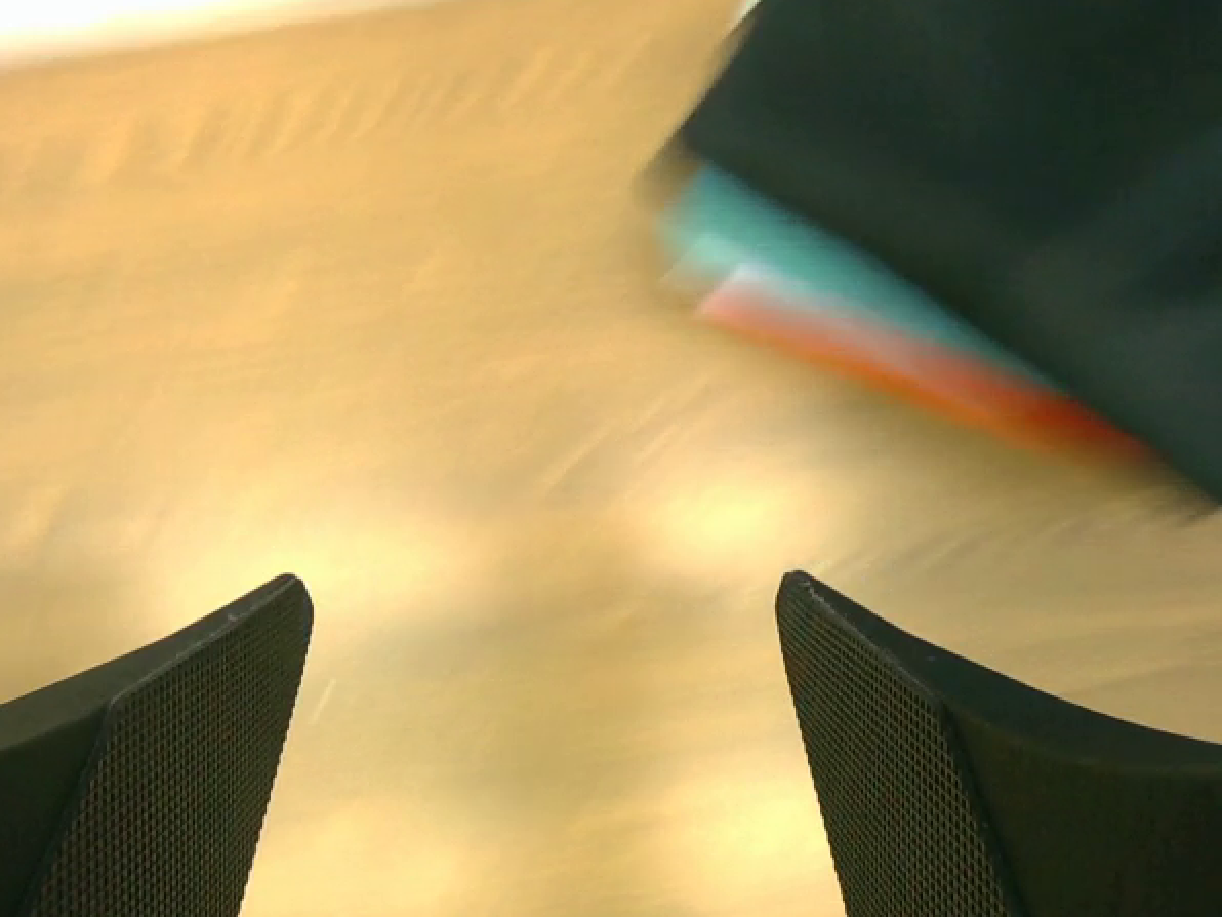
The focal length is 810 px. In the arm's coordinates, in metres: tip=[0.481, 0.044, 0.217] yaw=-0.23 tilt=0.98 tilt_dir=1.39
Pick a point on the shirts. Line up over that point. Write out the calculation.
Shirts: pixel (1015, 175)
Spot straight below the gripper: (592, 582)
Error right in the picture ≈ 0.144 m
Error up in the picture ≈ 0.130 m
Picture right, in the arm's axes = (cos(yaw), sin(yaw)) = (cos(-0.23), sin(-0.23)) = (0.974, -0.228)
Picture up, in the arm's axes = (-sin(yaw), cos(yaw)) = (0.228, 0.974)
Move = error right × picture right + error up × picture up = 0.144 × (0.974, -0.228) + 0.130 × (0.228, 0.974) = (0.170, 0.094) m
New position = tip + move = (0.481, 0.044) + (0.170, 0.094) = (0.651, 0.138) m
Length of the move = √(0.170² + 0.094²) = 0.194 m
Lined up already (within 0.02 m)? 0.194 ≥ 0.02, so no
